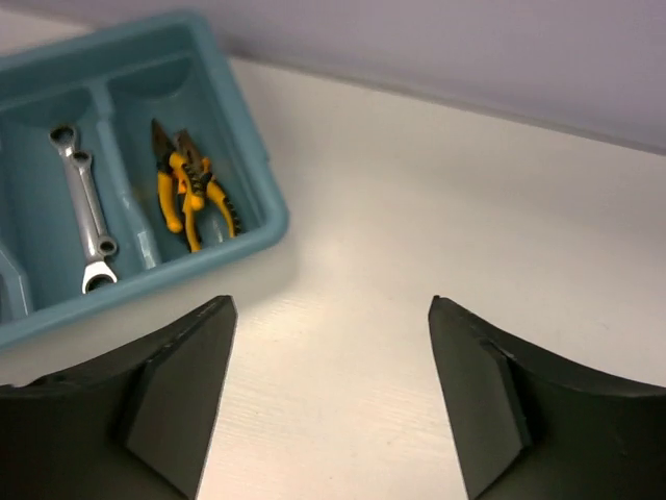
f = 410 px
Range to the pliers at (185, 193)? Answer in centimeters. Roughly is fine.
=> The camera is 45 cm from the pliers at (185, 193).
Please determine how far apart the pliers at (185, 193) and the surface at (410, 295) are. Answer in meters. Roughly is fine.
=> Looks like 0.27 m.
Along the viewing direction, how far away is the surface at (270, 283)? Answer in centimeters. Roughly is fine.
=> The depth is 45 cm.
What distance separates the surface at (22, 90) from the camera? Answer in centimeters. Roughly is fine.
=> 46 cm.
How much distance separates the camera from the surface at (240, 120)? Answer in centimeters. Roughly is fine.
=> I'd say 41 cm.
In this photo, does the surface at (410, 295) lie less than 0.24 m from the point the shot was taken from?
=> no
